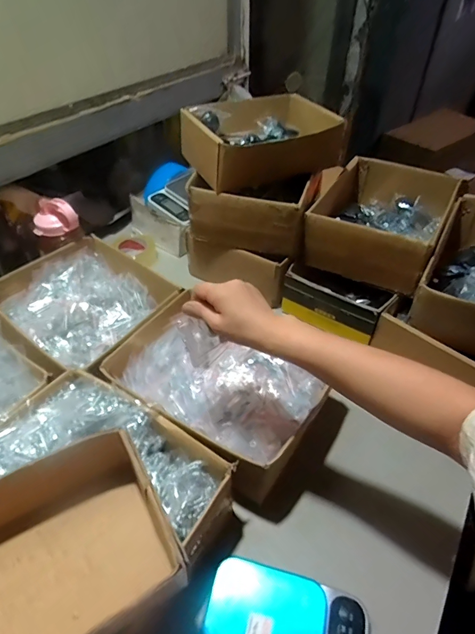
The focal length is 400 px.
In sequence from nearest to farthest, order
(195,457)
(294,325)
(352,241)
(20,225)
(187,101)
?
(294,325)
(195,457)
(352,241)
(20,225)
(187,101)

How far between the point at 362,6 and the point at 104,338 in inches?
83.35

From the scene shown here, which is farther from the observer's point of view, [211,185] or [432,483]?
[211,185]

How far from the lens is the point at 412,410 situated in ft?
1.382

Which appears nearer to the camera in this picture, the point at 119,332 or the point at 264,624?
the point at 264,624

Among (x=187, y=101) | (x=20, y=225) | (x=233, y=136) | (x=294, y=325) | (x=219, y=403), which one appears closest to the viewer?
(x=294, y=325)

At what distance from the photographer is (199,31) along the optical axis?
44.32 inches

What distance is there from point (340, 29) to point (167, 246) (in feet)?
5.956

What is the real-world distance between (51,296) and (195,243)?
32.8 centimetres

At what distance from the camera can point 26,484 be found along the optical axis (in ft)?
1.406

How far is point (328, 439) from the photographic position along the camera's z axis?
657 millimetres

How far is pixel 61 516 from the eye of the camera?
463 millimetres

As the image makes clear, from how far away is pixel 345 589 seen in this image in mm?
552

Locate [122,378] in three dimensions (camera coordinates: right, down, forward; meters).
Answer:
(-0.192, 0.101, 0.667)

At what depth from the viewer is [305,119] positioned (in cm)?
96.5

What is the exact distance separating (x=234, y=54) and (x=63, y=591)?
1425mm

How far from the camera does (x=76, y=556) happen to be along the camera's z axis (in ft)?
1.438

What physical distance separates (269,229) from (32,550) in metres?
0.644

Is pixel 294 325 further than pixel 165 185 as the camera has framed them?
No

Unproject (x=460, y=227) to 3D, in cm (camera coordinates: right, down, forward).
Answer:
(50.4, -20.1, 90.6)

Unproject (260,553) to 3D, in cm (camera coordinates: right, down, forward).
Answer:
(3.3, 34.1, 57.9)

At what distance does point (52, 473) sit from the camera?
43.7 centimetres

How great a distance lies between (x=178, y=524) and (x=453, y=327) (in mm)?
531
